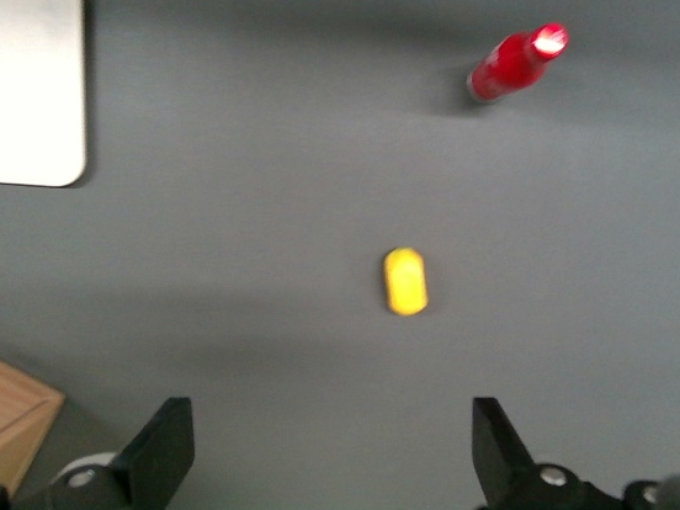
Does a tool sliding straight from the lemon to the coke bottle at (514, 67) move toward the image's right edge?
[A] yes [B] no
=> A
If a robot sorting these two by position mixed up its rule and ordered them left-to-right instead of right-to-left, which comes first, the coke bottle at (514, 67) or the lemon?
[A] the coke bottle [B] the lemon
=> B
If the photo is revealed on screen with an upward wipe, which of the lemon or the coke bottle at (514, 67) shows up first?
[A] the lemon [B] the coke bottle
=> A
